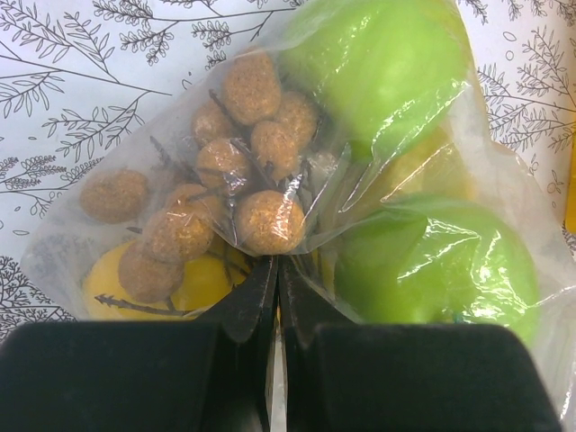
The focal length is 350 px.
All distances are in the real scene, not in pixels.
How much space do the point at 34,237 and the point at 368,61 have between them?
6.81 inches

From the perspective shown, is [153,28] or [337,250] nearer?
[337,250]

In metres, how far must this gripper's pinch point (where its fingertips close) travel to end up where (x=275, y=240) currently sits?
0.036

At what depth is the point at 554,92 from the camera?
0.244 metres

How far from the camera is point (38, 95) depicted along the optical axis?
0.160 metres

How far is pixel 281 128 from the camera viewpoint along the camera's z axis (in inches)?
5.15

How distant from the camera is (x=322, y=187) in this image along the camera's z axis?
0.132 metres

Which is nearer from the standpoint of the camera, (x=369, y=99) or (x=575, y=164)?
(x=369, y=99)

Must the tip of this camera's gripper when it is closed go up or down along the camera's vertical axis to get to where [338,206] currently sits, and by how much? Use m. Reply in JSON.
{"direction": "up", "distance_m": 0.023}

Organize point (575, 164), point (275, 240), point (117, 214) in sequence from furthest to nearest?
point (575, 164) > point (117, 214) > point (275, 240)

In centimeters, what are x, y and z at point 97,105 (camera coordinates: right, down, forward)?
(-8.8, -5.4, 16.8)

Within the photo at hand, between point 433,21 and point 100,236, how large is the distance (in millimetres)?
165

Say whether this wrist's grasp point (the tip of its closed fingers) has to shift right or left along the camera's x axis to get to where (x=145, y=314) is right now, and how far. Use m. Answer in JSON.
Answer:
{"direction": "left", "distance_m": 0.050}

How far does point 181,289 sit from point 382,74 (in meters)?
0.108

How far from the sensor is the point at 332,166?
135 millimetres

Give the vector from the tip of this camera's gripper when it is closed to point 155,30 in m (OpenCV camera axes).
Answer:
(-0.059, -0.108, 0.017)

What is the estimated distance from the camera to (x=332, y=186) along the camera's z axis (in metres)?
0.135

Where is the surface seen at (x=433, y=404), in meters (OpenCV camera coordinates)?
(0.013, 0.016, 0.029)

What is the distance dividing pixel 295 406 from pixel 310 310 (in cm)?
2.5

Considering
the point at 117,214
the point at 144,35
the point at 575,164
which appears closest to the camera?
the point at 117,214

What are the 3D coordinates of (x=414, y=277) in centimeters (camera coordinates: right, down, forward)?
(4.4, 1.9, 11.7)

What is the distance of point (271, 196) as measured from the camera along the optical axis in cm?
12.1

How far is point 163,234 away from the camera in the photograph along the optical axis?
12.1 centimetres

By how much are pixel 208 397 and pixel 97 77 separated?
17.7 cm

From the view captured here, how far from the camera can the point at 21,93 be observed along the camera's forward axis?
0.158m

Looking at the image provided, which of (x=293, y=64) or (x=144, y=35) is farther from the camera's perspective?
(x=144, y=35)

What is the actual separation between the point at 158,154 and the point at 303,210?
0.079m
